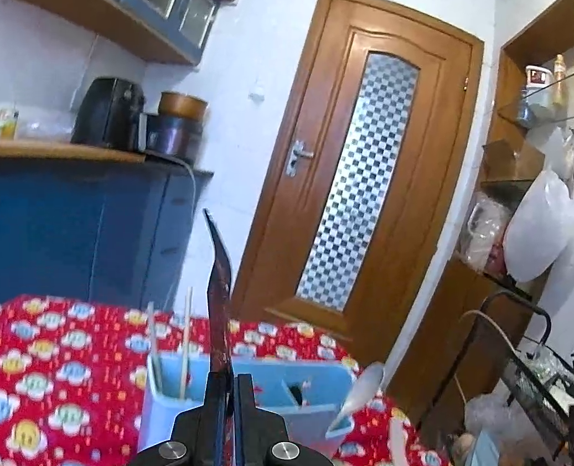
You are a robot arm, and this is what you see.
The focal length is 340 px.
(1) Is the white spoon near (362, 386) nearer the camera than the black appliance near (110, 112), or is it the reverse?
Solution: The white spoon
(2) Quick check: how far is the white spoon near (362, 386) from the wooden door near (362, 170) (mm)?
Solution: 1362 mm
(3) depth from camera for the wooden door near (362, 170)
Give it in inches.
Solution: 61.6 in
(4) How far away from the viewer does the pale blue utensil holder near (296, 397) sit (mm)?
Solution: 298 mm
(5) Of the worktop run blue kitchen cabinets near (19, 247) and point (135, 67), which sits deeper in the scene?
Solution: Point (135, 67)
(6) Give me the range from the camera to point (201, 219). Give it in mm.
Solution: 1656 mm
